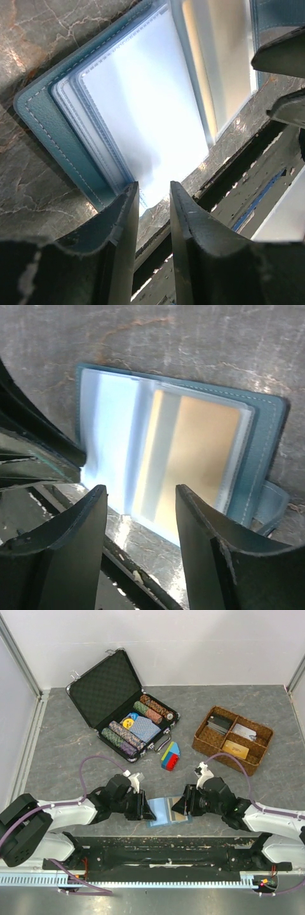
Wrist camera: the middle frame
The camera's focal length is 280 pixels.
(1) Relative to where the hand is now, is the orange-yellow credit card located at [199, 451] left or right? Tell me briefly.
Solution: Hmm, right.
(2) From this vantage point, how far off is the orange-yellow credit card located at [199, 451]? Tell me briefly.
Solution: Around 16.3 cm.
